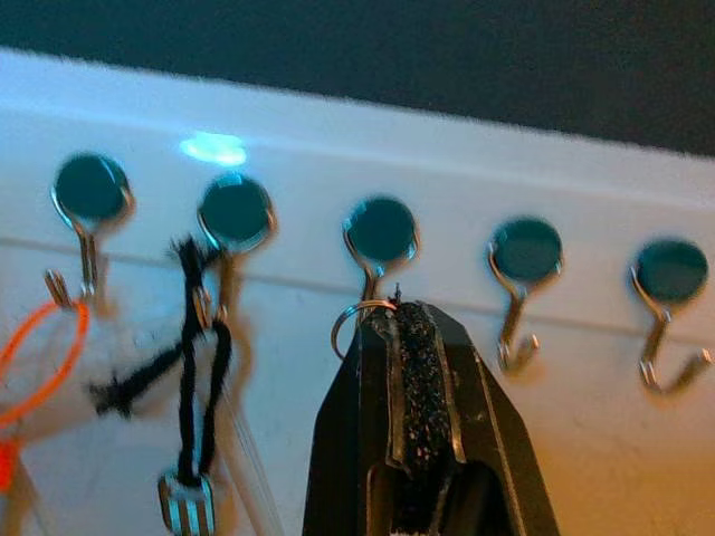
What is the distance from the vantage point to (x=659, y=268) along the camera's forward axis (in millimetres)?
126

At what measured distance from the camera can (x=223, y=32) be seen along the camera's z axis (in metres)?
0.129

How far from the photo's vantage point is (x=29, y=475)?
126 millimetres

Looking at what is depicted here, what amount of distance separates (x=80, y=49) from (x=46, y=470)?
0.394ft

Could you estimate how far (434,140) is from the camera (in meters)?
0.128

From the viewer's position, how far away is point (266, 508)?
0.428 ft

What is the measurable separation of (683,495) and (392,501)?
12.0 centimetres

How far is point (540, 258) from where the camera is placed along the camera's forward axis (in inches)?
4.98

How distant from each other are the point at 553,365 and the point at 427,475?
0.078 meters

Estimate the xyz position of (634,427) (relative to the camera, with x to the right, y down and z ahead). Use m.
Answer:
(0.081, 0.049, 0.132)

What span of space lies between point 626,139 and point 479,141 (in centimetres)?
4.1

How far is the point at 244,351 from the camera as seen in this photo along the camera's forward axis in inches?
5.13

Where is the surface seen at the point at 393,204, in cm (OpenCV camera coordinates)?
(1.0, -1.6, 12.6)

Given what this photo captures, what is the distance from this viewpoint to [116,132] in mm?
129
